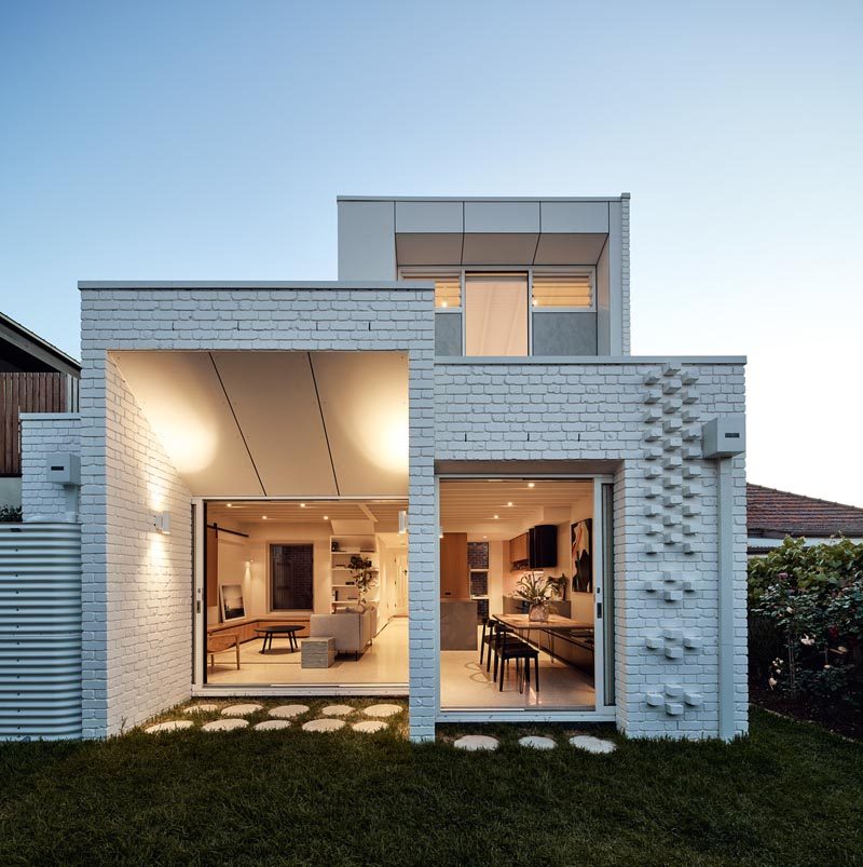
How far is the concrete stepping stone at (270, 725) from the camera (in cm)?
631.6
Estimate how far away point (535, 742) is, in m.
5.734
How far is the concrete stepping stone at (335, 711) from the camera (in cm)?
690.6
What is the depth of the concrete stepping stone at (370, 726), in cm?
628.1
